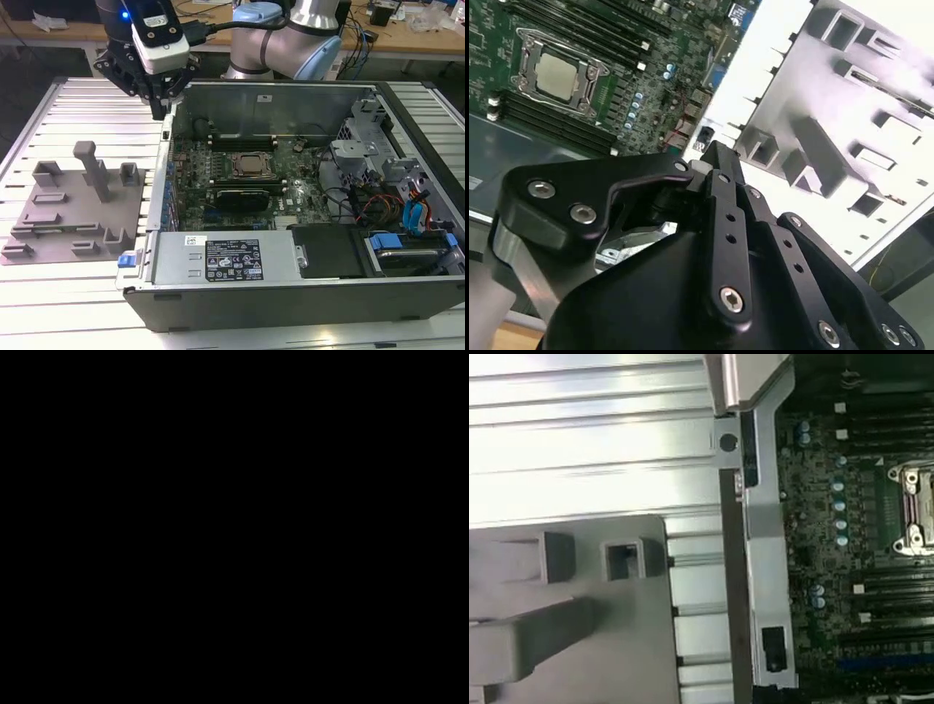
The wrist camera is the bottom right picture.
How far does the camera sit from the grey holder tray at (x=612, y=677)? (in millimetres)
It's about 371 mm away.

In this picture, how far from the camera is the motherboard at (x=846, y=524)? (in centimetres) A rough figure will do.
It's 34 cm away.

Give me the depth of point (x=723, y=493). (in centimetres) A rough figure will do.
36 cm or so.

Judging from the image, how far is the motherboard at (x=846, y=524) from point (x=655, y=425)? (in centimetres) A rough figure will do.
Best guess: 17 cm.

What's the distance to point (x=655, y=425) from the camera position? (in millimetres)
383 mm, roughly.

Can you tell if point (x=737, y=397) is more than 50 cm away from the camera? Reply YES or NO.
NO

